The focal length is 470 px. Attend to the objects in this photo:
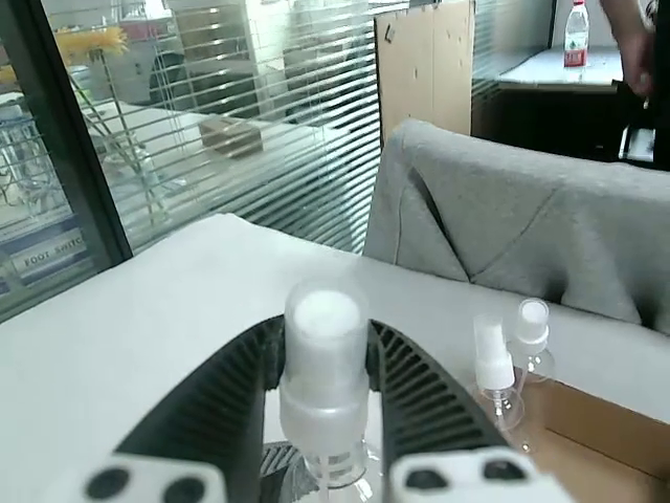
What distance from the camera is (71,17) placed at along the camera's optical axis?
66.7 cm

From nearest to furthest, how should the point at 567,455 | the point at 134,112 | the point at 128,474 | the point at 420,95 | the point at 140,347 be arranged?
the point at 128,474
the point at 567,455
the point at 140,347
the point at 134,112
the point at 420,95

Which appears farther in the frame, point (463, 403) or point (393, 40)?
point (393, 40)

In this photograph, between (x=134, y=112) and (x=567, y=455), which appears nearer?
(x=567, y=455)

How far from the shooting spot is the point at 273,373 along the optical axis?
4.49 inches

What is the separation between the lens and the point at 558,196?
0.432 meters

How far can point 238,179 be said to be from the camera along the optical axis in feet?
3.132

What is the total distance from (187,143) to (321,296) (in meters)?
0.806

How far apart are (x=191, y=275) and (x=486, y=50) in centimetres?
120.7

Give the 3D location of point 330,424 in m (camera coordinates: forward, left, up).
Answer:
(0.131, 0.004, -0.048)

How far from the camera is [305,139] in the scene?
105.3 cm

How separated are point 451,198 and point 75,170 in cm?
56.7

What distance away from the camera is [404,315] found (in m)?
0.531

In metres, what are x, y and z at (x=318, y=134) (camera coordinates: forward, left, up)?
(1.078, 0.057, 0.268)

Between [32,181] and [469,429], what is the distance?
2.533 ft

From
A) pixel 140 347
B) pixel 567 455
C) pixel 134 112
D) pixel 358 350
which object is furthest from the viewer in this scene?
pixel 134 112

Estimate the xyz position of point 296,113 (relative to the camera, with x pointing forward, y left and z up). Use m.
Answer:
(1.016, 0.101, 0.297)

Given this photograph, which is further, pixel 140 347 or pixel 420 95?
pixel 420 95

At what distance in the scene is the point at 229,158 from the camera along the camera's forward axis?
92.7cm

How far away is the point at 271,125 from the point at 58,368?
0.628 meters

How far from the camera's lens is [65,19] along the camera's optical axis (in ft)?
2.174

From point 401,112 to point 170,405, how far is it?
1.072 metres

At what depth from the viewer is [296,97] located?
3.290ft
